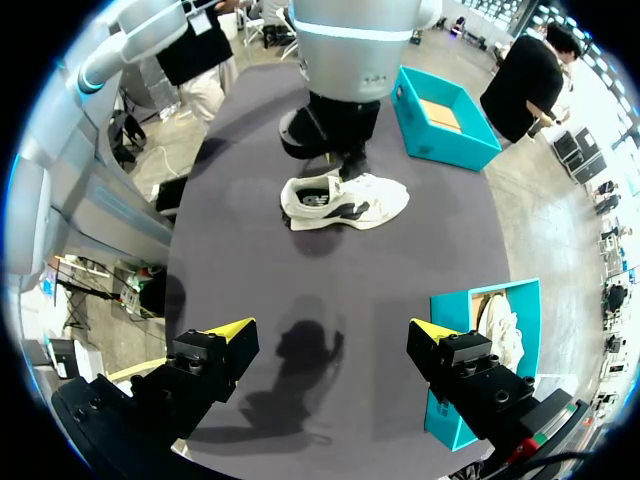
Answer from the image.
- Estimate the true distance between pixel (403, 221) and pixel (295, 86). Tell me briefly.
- Estimated: 25.3 inches.
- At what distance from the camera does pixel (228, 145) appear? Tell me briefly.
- It's about 20.3 inches away.
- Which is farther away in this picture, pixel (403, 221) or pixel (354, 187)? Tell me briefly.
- Pixel (403, 221), by depth.
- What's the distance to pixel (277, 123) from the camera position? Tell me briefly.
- Maybe 21.8 inches.
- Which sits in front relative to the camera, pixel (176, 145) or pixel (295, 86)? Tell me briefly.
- Looks like pixel (295, 86).
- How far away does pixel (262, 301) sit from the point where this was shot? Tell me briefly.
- I'd say 16.4 inches.
